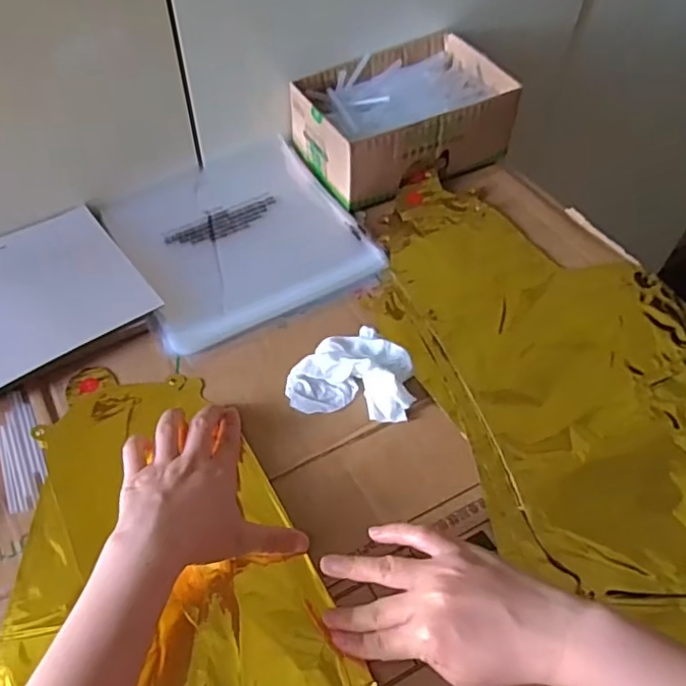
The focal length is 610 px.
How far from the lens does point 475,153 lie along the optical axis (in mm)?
654

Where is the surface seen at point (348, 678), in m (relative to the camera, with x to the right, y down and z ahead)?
(0.003, 0.207, 0.348)

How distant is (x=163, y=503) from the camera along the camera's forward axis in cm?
35.6

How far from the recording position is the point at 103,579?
0.309m

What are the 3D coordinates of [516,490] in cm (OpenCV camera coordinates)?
(12.0, 10.8, 43.5)

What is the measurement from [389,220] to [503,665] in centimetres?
41.8

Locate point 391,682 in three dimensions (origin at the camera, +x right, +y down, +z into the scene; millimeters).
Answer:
(29, 210, 350)

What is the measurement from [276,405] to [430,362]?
0.129 meters

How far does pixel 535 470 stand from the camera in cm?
44.2

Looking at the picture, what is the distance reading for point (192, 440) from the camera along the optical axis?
419 millimetres

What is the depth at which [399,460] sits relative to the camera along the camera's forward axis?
45.0 cm

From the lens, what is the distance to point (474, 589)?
33.1 cm

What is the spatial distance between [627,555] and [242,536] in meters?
0.255

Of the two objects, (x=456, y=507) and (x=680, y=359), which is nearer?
(x=456, y=507)

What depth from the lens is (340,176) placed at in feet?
2.011

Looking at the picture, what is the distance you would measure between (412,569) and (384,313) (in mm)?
245

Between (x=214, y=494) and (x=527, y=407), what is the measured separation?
24.4 cm

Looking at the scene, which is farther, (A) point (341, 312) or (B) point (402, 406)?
(A) point (341, 312)

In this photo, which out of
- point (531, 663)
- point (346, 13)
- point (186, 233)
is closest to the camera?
point (531, 663)

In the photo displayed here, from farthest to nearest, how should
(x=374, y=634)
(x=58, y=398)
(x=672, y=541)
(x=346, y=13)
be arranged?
(x=346, y=13), (x=58, y=398), (x=672, y=541), (x=374, y=634)

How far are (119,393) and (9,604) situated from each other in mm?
179

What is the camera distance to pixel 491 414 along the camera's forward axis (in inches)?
18.64
